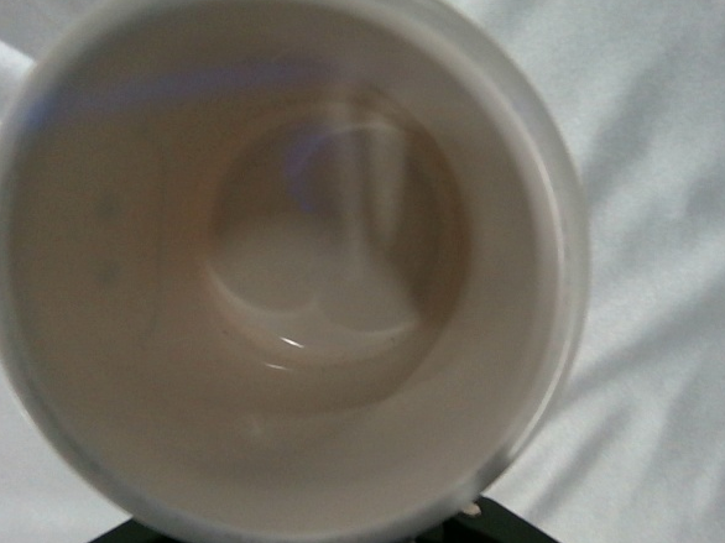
(1) does the spot at <406, 499> exceed 0.04 m in distance from the camera
Solution: yep
(2) Not the pixel distance, the real one: how far is the cloth at <674, 170> from the spot at <525, 35>? Reply in plain English.
Solution: It's about 0.071 m.
(3) In the actual world, the spot at <3, 344> is how far from the spot at <673, 364>? Reply in plain English.
Solution: My estimate is 0.206 m.
(4) 0.2 m — is the spot at <329, 141> closer than that to the camera?
Solution: yep
